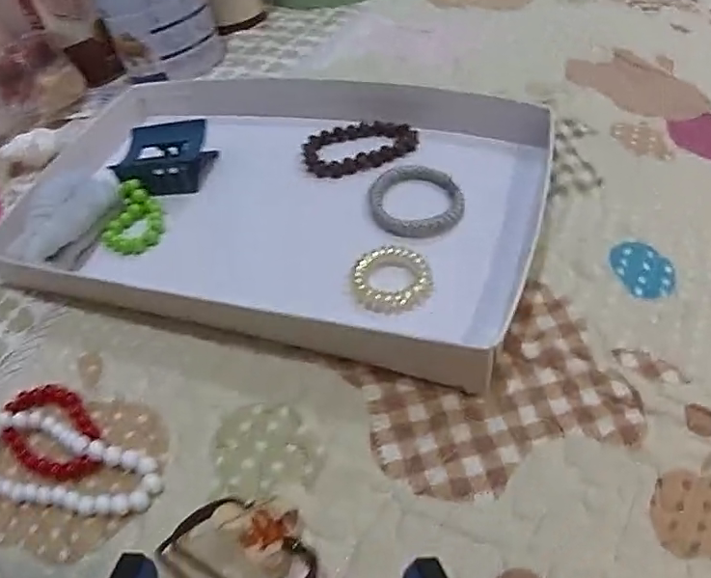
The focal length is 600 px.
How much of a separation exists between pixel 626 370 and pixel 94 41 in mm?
575

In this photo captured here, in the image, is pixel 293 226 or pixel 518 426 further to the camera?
pixel 293 226

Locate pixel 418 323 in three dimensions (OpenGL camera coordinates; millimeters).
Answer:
(31, -17, -292)

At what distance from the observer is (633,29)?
1.719 ft

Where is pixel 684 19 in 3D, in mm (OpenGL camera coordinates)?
(377, 325, -549)

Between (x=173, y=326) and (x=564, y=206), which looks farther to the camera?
(x=564, y=206)

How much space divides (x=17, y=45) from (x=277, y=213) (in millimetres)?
363

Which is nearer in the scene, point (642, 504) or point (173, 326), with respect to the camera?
point (642, 504)

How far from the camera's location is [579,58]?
1.562 ft

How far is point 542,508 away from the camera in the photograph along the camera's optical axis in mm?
223

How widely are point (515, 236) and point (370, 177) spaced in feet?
0.333

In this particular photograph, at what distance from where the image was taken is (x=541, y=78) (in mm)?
452

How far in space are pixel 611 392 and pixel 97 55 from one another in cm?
57.6

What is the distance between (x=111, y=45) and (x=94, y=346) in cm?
40.2

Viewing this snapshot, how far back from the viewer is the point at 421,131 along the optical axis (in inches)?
16.05

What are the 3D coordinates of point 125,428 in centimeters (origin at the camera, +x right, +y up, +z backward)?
(-11.4, -6.8, -27.2)

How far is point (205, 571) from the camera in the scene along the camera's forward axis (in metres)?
0.191

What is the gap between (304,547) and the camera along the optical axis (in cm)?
20.8

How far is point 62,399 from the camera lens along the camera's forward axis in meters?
0.284

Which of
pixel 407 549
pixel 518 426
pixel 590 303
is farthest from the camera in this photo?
pixel 590 303

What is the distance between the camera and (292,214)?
360 mm

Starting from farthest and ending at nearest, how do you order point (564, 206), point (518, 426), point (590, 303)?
point (564, 206) → point (590, 303) → point (518, 426)

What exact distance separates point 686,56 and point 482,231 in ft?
1.183
